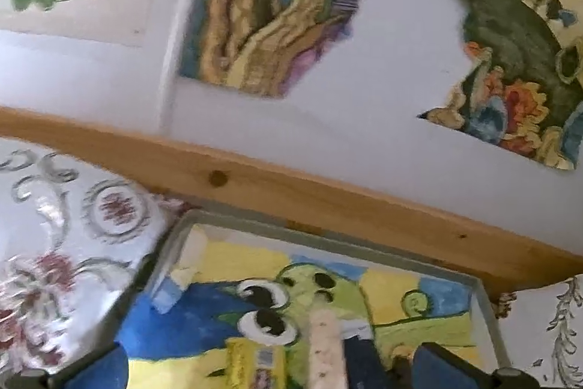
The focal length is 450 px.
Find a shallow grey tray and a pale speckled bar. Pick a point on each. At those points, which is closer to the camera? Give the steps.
Shallow grey tray: pixel (493, 320), depth ≈ 43.0 cm
Pale speckled bar: pixel (326, 377), depth ≈ 33.4 cm
Depths: 33.4 < 43.0
Closer: pale speckled bar
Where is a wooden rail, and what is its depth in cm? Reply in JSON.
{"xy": [328, 188], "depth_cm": 46.6}
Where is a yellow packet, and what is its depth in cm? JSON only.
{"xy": [256, 386], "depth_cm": 34.2}
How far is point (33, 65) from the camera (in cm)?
49.3
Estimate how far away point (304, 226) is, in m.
0.49
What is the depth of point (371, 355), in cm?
37.3
